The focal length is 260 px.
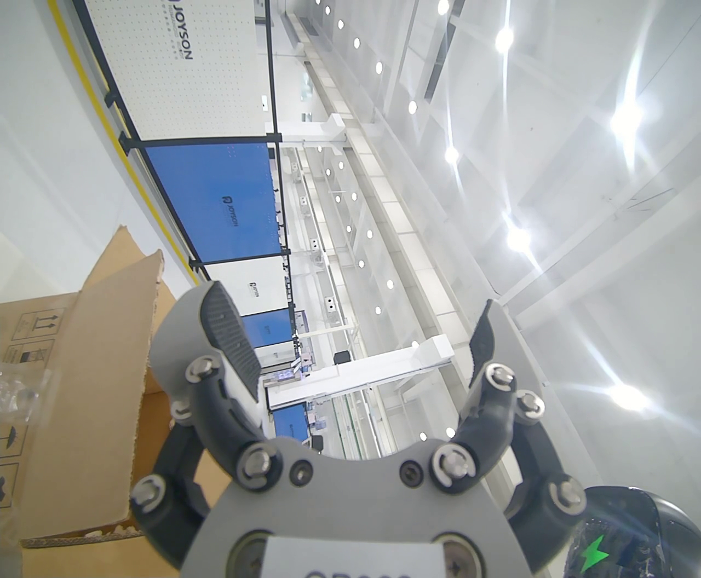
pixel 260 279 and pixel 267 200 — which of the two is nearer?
pixel 267 200

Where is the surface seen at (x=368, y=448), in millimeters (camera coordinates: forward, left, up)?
(6820, -310, -4228)

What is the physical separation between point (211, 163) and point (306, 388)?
16.418 ft

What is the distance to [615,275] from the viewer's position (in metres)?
3.265

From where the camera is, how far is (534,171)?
13.114 ft

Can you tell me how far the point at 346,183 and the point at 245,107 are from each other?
6656 mm

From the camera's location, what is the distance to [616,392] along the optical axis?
3.379 meters

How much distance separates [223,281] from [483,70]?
5.387 m

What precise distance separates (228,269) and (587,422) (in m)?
5.640

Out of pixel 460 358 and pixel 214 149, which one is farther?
pixel 460 358

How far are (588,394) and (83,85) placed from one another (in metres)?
6.288

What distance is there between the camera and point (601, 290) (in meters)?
3.463

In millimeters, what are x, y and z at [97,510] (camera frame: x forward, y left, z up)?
(136, 152, -130)

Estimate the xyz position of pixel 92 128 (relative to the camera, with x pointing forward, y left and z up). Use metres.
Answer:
(1.468, 1.626, 0.986)

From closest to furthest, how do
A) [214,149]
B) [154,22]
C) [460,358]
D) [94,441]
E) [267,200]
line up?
[94,441] < [154,22] < [214,149] < [267,200] < [460,358]

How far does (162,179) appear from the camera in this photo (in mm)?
2118

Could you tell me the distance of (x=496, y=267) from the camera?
16.215ft

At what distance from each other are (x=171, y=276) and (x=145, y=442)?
2447 mm

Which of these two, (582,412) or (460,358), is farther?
(460,358)

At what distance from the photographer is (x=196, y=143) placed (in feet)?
6.456

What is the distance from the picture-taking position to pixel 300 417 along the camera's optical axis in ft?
20.420

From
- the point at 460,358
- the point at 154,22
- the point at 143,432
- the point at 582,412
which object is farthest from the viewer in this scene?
the point at 460,358

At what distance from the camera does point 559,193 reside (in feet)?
12.274
